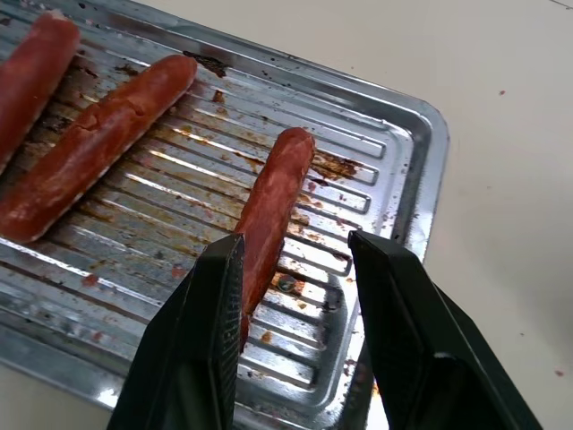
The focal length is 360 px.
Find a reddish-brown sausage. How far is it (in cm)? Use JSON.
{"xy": [263, 223], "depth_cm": 13.1}
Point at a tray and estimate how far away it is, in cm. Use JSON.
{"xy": [82, 290], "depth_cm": 12.3}
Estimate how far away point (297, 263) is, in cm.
13.8
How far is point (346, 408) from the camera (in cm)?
11.4
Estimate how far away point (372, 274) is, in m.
0.083
